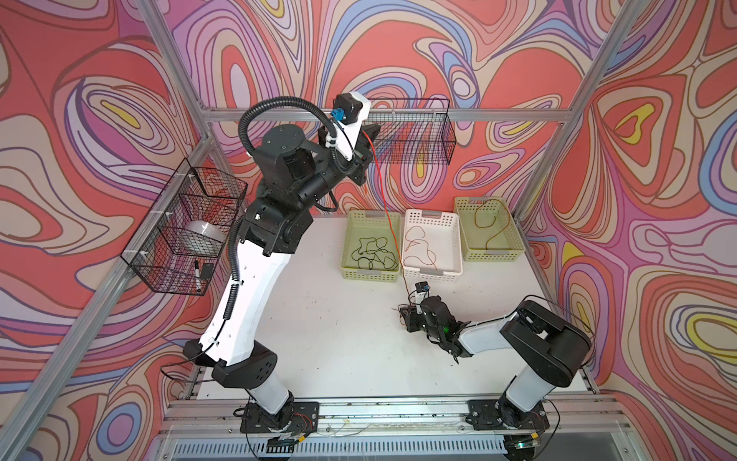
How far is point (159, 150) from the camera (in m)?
0.754
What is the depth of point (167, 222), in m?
0.730
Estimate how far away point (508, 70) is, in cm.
85.2
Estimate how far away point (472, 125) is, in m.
0.995
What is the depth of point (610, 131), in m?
0.798
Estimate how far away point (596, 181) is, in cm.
84.2
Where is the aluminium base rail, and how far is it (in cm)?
(435, 417), 75.8 cm
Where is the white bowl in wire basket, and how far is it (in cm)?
(209, 232), 74.5 cm
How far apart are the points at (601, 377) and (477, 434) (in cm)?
43.2
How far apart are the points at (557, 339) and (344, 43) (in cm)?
90.0
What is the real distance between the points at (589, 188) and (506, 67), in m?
0.452
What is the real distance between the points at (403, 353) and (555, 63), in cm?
98.2
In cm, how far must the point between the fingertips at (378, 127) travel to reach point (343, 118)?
13.6
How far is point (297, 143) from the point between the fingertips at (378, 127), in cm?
20.2
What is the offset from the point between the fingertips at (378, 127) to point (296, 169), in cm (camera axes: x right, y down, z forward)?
-11.4, 10.9, -12.8
